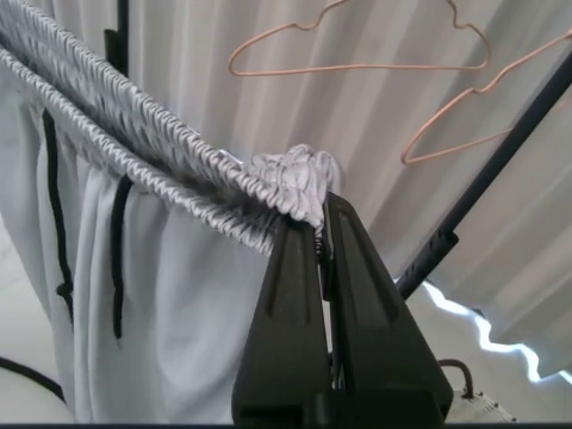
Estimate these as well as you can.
[INFO] viewer distance to the surface at 337,37: 1239 millimetres
[INFO] sensor-to-surface at 33,380 distance: 962 millimetres
[INFO] the surface at 513,80 observed depth: 1030 millimetres
[INFO] the surface at 43,327 or the surface at 489,310 in front: the surface at 43,327
[INFO] depth to the surface at 571,267: 1166 millimetres
[INFO] depth of the surface at 479,64: 1056 millimetres
[INFO] Euclidean distance the surface at 43,327 to the surface at 337,37: 1235 millimetres
